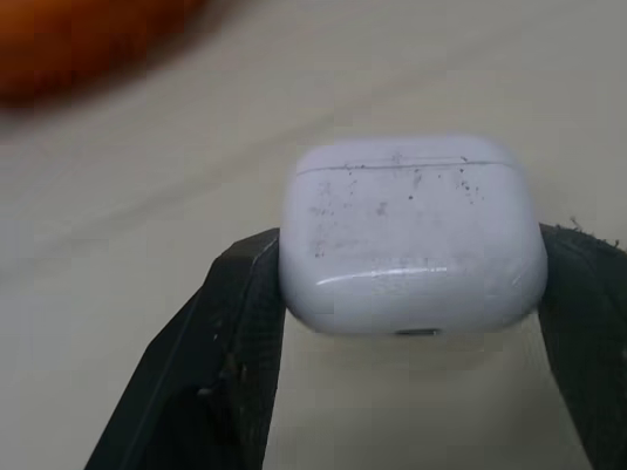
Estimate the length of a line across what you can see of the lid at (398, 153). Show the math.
Physical size ≈ 4.4 cm
Opposite edges: (305, 157), (507, 149)
Size in the image = sqrt((507 - 305)^2 + (157 - 149)^2) = 202 px
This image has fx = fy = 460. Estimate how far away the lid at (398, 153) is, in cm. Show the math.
Depth = focal length * physical size / size in the image = 460 * 4.4 / 202 = 10.0 cm
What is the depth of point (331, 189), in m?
0.092
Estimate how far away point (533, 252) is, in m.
0.082
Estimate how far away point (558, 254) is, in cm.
8.2
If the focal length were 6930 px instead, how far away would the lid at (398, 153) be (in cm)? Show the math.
Depth = focal length * physical size / size in the image = 6930 * 4.4 / 202 = 151.0 cm
